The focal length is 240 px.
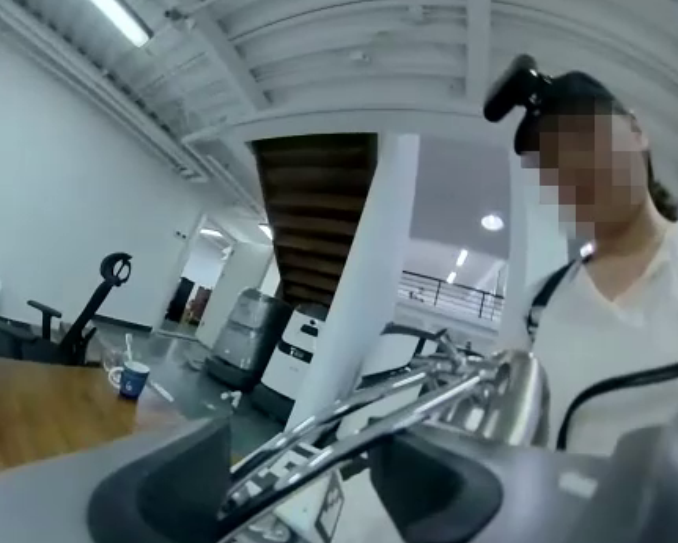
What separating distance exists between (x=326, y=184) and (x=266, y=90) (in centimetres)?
98.3

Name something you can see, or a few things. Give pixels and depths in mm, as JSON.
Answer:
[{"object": "small mug", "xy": [131, 376], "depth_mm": 424}]

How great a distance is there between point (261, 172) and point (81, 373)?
7.503ft

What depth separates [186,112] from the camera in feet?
6.450

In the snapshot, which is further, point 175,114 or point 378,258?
point 175,114

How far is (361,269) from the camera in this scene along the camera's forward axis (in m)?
1.265

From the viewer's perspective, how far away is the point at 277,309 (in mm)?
2241

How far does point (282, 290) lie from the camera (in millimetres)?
3156

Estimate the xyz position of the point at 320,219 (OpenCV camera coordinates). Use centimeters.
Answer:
(-18.7, -54.2, 246.0)

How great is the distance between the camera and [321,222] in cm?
243.3

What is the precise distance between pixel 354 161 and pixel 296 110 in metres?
0.636

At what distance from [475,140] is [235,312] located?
7.923 feet

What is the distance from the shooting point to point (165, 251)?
2.535 m

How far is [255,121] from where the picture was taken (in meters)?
1.731

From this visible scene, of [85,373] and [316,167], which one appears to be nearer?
[85,373]

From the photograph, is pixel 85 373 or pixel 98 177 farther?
pixel 98 177

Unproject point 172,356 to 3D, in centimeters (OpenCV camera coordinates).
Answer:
(-176.6, 89.5, 203.6)

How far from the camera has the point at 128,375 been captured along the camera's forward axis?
0.419 m
